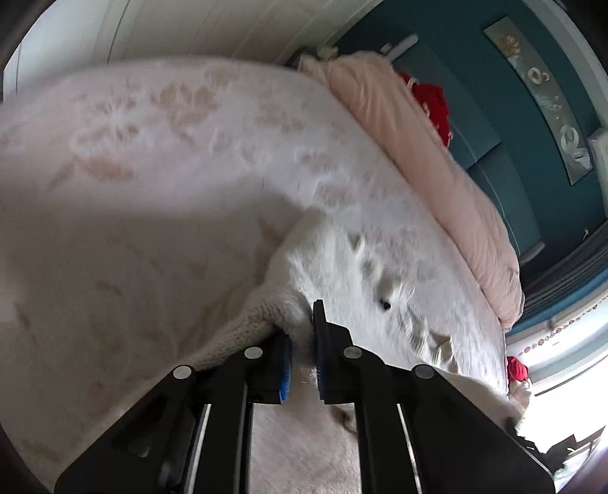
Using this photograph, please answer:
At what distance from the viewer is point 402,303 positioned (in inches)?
12.59

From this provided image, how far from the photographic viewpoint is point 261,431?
124 mm

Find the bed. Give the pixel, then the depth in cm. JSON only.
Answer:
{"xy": [133, 171], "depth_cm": 15.3}

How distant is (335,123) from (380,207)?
0.246 metres

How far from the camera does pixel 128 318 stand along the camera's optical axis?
11.3cm

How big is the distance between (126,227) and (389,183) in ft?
1.833

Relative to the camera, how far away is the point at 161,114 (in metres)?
0.193

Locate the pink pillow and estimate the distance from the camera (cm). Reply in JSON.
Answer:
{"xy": [418, 152], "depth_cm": 65.8}

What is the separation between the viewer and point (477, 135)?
113.9 cm

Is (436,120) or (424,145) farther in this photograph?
(436,120)

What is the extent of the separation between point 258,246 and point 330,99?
2.035 feet

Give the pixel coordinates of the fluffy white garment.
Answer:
[342, 262]

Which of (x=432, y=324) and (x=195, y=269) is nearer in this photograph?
(x=195, y=269)

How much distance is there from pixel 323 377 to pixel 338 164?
38.5 centimetres

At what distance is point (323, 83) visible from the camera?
64.3 cm

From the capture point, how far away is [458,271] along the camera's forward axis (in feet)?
2.187

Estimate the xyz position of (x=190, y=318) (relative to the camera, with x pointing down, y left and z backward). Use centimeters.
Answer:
(4.9, 7.7, -14.3)

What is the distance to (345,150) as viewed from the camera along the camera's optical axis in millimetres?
456

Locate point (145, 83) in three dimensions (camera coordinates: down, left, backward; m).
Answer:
(-0.211, 0.201, -0.191)
